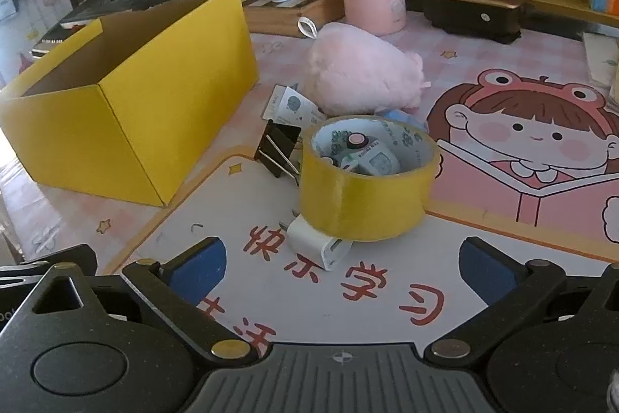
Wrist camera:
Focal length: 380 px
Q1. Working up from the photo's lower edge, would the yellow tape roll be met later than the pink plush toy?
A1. no

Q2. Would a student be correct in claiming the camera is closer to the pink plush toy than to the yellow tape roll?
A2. no

